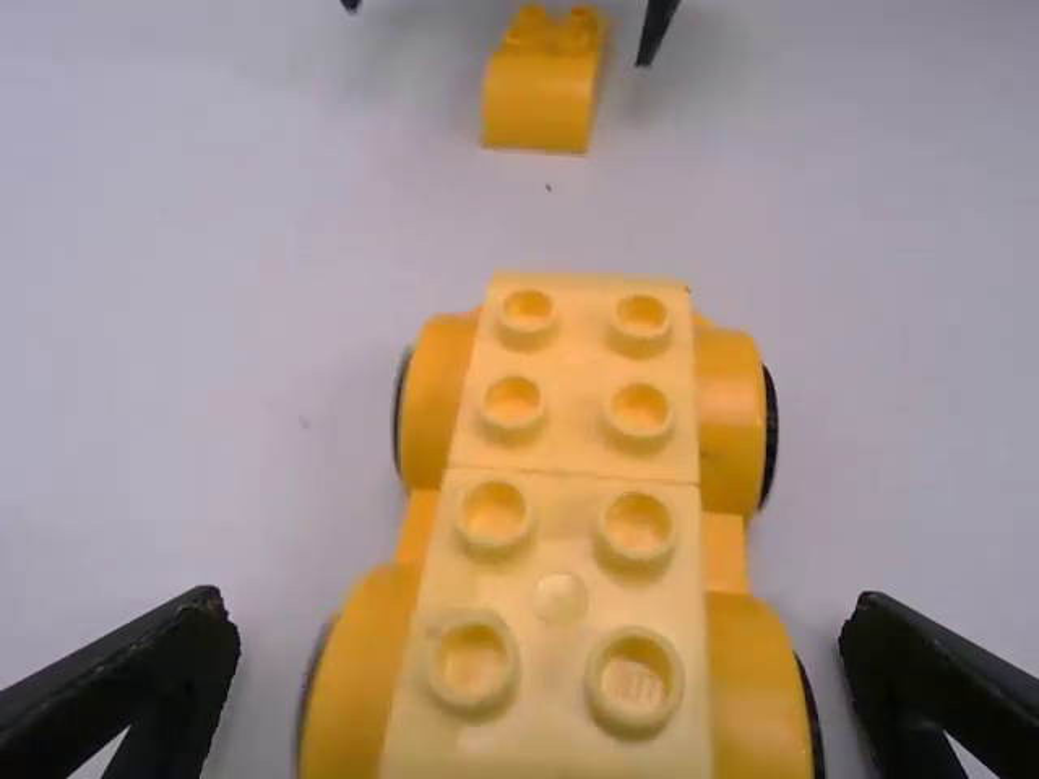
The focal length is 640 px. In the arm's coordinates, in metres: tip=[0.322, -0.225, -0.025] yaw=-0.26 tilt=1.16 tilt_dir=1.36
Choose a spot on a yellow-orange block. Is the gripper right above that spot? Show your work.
Yellow-orange block: at (578, 382)
Going straight down, the gripper lands at: (536, 625)
Offset right in the image ≈ 0.010 m
Offset up in the image ≈ 0.023 m
Image right, in the arm's axes = (cos(yaw), sin(yaw)) = (cos(-0.26), sin(-0.26)) = (0.966, -0.257)
Image up, in the arm's axes = (-sin(yaw), cos(yaw)) = (0.257, 0.966)
Move = offset right · image right + offset up · image up = 0.010 · (0.966, -0.257) + 0.023 · (0.257, 0.966) = (0.016, 0.020) m
New position = tip + move = (0.322, -0.225) + (0.016, 0.020) = (0.338, -0.205) m
Length of the move = √(0.016² + 0.020²) = 0.026 m
Lined up (within 0.02 m)? 0.026 ≥ 0.02, so no
